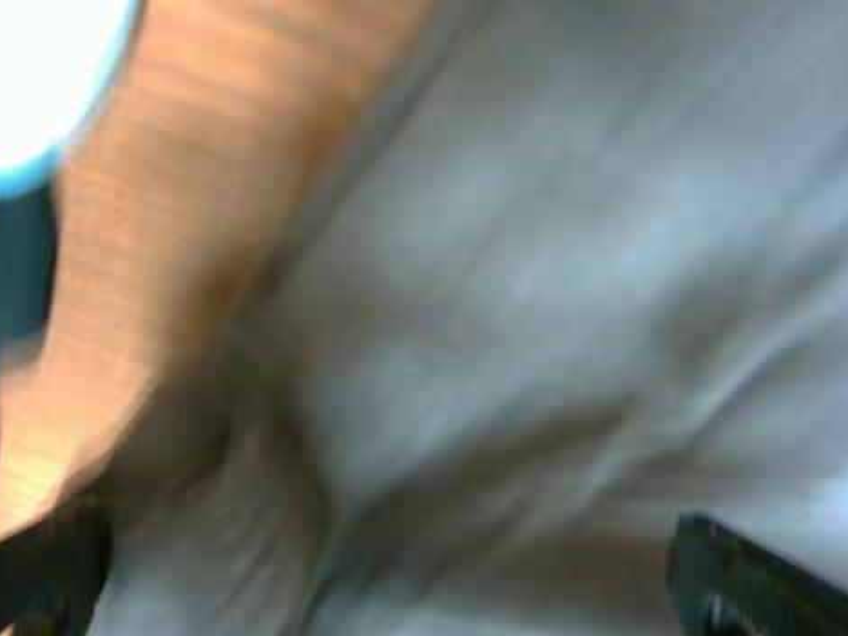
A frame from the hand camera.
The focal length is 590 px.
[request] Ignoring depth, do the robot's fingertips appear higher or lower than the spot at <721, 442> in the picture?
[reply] lower
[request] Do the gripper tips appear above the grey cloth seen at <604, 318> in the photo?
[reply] no
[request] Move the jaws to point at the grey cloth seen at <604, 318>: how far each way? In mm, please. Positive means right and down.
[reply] 45, -20
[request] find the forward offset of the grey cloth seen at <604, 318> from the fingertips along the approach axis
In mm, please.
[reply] 40
